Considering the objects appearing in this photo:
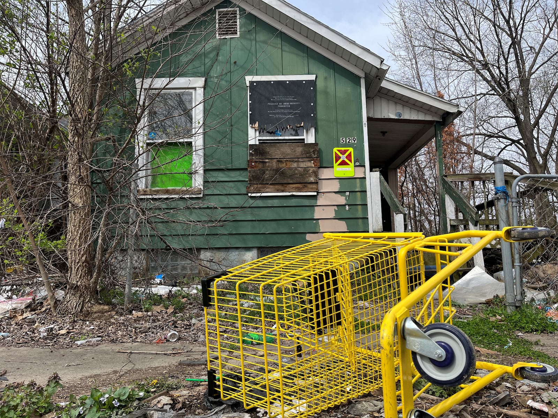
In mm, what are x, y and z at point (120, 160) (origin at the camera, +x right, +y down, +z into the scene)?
(-2060, -629, 5539)

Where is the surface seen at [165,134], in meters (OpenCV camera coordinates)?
(-2.02, -1.33, 7.55)

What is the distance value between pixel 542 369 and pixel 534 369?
1.9 inches

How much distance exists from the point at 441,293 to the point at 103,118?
5.71 m

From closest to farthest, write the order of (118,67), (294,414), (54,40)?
(294,414)
(54,40)
(118,67)

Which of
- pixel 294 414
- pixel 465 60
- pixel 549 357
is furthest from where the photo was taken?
pixel 465 60

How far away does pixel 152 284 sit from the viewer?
711 centimetres

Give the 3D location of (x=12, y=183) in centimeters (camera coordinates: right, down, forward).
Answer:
(-375, -36, 598)

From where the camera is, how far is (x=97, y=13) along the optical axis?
18.8 ft

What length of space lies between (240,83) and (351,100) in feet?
6.77

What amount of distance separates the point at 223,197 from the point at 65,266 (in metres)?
2.77

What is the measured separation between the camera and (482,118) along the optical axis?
20.9 meters

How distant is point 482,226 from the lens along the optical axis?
722 cm

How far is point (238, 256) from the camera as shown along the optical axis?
7.62 metres

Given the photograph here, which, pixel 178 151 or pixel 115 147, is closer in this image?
pixel 115 147

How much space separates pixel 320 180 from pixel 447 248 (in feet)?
15.3

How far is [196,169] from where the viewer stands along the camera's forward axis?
7.35 m

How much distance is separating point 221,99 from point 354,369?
19.5 ft

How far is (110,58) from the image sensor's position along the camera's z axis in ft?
19.3

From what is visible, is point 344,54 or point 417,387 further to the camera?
point 344,54

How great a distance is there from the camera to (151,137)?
6.21 metres

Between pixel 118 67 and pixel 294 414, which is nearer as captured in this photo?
pixel 294 414

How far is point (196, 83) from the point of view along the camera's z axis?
7.74 metres
